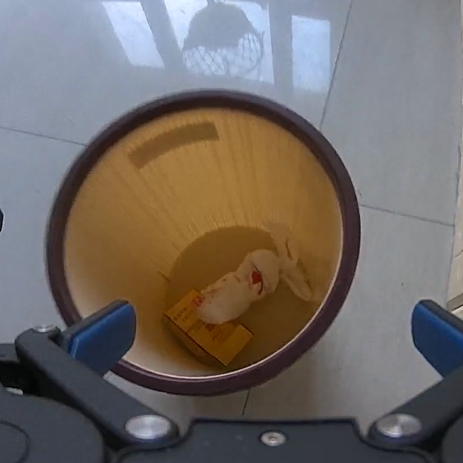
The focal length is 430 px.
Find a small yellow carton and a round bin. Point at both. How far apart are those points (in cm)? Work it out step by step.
Small yellow carton: pixel (211, 342), depth ≈ 49.0 cm
Round bin: pixel (167, 200), depth ≈ 46.3 cm
Difference across the image ≈ 17.5 cm
Depth difference = 49.0 - 46.3 = 2.7 cm
Distance = √(difference across the image² + depth difference²) = √(17.5² + 2.7²) = 17.7 cm
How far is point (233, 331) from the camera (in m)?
0.495
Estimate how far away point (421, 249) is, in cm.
56.5
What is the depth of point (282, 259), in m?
0.536
